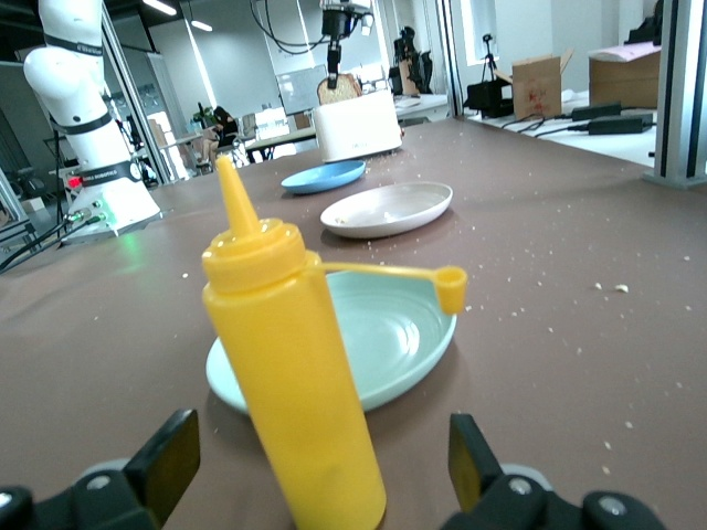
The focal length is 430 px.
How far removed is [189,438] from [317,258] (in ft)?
0.248

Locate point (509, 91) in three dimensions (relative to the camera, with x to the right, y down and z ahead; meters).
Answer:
(0.524, -0.601, 1.451)

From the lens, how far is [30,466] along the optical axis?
11.99 inches

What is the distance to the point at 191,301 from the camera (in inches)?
20.47

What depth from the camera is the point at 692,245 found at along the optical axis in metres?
0.385

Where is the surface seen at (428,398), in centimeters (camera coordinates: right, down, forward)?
(4.7, 8.6, 28.0)

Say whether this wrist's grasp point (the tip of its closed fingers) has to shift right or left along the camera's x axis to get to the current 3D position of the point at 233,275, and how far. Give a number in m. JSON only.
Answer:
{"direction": "left", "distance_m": 0.031}

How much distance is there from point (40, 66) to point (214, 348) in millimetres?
831

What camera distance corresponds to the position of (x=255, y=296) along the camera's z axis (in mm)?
147

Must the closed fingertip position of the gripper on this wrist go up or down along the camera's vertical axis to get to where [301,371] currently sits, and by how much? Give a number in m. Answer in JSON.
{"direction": "up", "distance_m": 0.020}

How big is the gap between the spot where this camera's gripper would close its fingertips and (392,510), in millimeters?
85

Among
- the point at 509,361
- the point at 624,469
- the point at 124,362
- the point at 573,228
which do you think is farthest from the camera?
the point at 573,228

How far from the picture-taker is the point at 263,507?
230mm

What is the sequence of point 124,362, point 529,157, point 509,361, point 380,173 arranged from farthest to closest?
1. point 380,173
2. point 529,157
3. point 124,362
4. point 509,361

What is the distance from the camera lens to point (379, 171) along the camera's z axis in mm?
1008

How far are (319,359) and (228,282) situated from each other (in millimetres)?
46

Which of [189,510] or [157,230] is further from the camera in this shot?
[157,230]

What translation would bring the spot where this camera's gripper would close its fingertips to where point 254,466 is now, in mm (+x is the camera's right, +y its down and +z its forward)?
(-51, 62, 95)

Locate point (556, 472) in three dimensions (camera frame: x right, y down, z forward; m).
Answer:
(0.100, 0.103, 0.212)

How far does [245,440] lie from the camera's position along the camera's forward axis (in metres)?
0.281

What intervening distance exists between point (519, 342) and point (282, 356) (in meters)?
0.215

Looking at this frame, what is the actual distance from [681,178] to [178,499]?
2.056 feet

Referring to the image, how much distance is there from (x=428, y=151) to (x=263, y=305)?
102.3 cm

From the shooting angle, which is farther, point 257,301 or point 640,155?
point 640,155

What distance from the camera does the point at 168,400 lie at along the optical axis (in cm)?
34.2

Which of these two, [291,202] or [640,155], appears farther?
[291,202]

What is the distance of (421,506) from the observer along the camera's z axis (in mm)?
212
